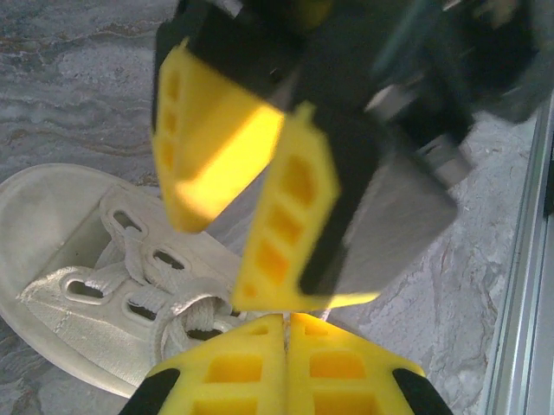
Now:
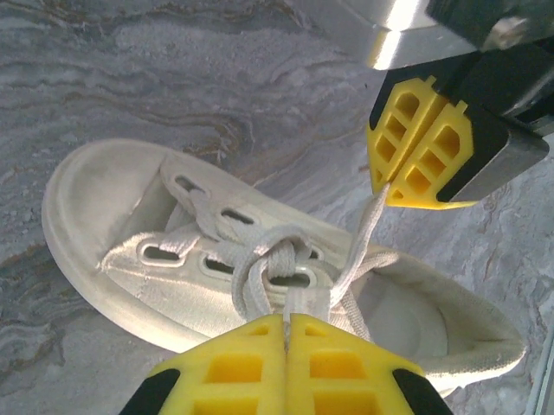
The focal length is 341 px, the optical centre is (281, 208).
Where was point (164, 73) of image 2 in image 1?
[114, 101]
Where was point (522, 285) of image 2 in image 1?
[474, 274]
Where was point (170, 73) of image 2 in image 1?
[122, 99]
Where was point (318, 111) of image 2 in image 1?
hidden
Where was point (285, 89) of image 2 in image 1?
hidden
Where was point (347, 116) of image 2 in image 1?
hidden
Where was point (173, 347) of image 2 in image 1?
hidden
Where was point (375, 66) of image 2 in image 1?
moved
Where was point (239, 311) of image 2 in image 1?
hidden
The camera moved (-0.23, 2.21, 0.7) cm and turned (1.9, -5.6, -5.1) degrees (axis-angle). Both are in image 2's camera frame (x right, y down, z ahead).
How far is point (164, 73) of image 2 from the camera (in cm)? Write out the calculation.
Same point in image 1: (114, 101)
Lens distortion: small
With the camera's turn undone = (114, 101) rotated by (-1.9, 5.6, 5.1) degrees = (164, 105)
Disparity in y = 105 − 73 = 32 px
Pixels from centre = 105 − 208 = -103 px
Depth = (focal length × move down − pixels from centre × move ahead) ÷ disparity = (341 × 2.21 − (-103) × 0.7) ÷ 32 = (753.61 − (-72.1)) ÷ 32 = 825.71 ÷ 32 = 25.8 cm
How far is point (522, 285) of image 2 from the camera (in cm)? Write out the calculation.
Same point in image 1: (474, 274)
Lens distortion: small
With the camera's turn undone = (474, 274) rotated by (-1.9, 5.6, 5.1) degrees = (515, 310)
Disparity in y = 310 − 285 = 25 px
Pixels from centre = 310 − 208 = 102 px
Depth = (focal length × move down − pixels from centre × move ahead) ÷ disparity = (341 × 2.21 − 102 × 0.7) ÷ 25 = (753.61 − 71.4) ÷ 25 = 682.21 ÷ 25 = 27.3 cm
